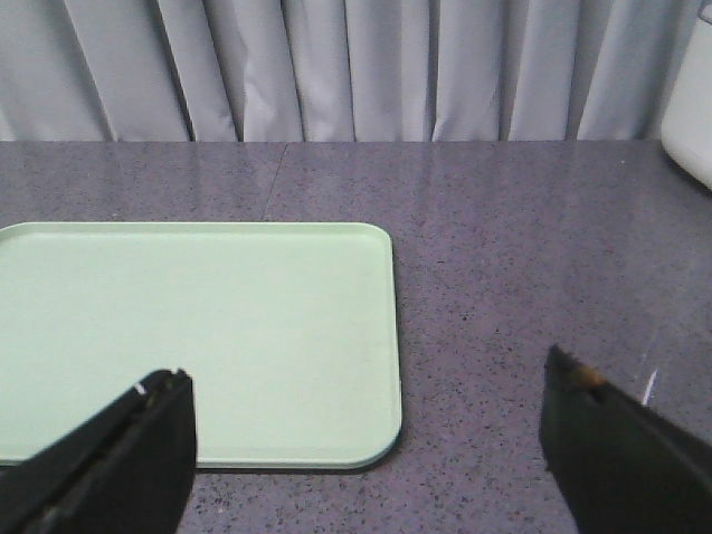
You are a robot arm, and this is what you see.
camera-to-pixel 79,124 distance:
74.4 cm
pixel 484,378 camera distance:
38.2 cm
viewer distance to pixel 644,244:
51.5 cm
